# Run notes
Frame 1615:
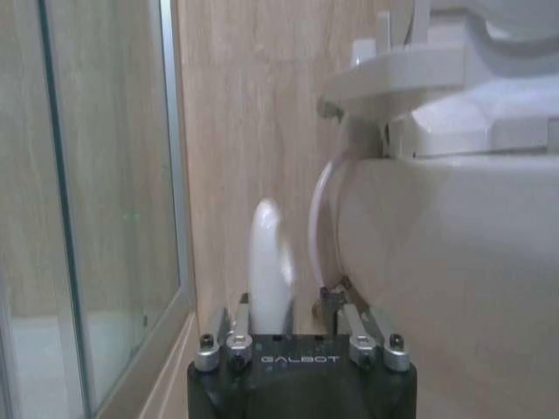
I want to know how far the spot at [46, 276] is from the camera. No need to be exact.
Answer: approximately 318 mm
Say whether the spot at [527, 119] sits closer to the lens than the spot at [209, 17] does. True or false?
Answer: true
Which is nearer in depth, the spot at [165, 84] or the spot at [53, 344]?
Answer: the spot at [53, 344]
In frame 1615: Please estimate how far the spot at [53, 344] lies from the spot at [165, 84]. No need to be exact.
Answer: approximately 441 mm
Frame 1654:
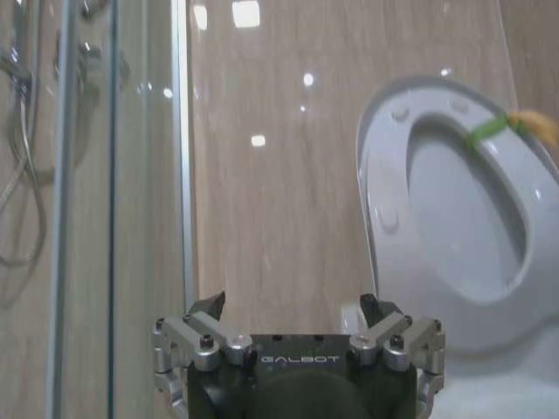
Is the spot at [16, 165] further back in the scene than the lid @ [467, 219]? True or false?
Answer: true
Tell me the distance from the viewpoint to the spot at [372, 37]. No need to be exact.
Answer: approximately 954 mm
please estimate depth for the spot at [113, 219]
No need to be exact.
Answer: approximately 441 mm
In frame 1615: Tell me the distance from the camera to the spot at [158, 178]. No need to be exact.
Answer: approximately 600 mm
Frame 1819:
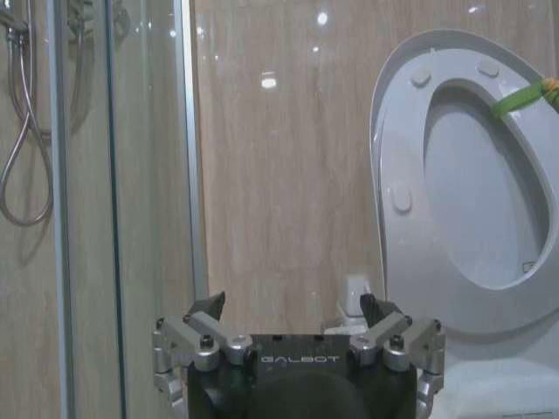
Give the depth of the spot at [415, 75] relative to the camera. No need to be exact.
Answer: approximately 566 mm
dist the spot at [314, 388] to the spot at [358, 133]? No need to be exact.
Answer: approximately 776 mm
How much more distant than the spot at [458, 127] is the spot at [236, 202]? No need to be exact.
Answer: approximately 213 mm
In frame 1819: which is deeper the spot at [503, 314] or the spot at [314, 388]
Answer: the spot at [503, 314]
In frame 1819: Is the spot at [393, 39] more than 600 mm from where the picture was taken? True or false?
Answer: true
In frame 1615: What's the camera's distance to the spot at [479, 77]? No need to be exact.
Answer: approximately 377 mm
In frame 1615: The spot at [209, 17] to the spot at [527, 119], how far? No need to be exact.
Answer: approximately 594 mm
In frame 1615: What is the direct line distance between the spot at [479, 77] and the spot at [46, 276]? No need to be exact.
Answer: approximately 569 mm
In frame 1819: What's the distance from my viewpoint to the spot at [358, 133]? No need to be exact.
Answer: approximately 816 mm
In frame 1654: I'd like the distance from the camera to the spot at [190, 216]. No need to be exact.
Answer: approximately 774 mm
